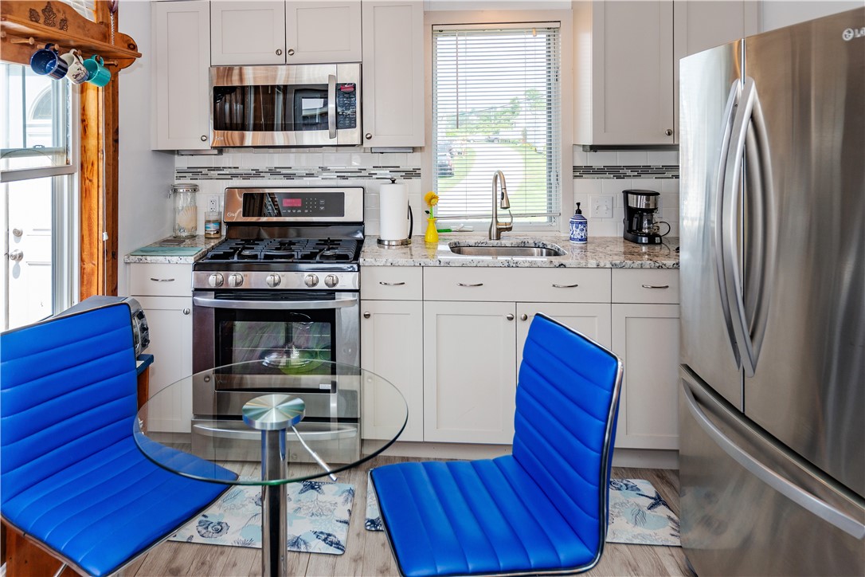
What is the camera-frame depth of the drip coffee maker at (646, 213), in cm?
294.3
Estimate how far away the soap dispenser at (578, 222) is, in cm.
293.6
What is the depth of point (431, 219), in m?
2.97
